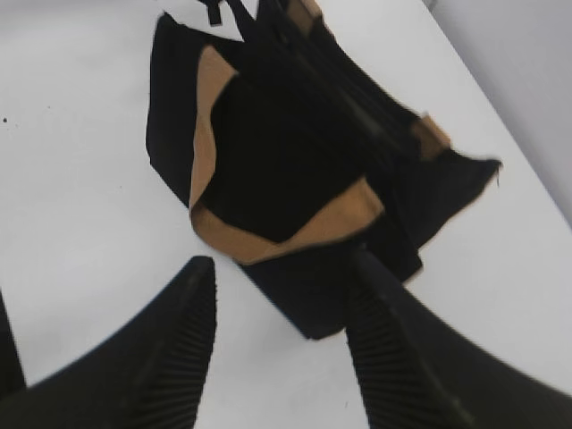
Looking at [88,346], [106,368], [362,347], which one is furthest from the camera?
[88,346]

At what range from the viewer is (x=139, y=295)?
0.399 metres

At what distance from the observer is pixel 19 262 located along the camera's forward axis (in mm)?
391

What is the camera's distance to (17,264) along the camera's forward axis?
390mm

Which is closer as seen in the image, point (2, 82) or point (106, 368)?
point (106, 368)

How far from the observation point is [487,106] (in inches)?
21.32

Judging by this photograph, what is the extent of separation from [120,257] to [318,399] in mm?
220

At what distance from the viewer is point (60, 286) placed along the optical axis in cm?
39.0

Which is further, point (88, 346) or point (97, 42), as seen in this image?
point (97, 42)

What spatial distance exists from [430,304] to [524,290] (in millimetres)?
109

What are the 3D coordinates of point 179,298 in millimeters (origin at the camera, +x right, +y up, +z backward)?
(-23, -21, -93)

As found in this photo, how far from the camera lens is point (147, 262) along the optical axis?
41.0cm

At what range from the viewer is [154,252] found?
41.3cm

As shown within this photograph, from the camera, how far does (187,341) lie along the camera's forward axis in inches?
3.47

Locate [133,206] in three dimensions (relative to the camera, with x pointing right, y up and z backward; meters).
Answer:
(-0.149, -0.007, -0.425)

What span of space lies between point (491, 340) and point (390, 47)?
1.165 ft

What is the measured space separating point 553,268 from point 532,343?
0.089 meters
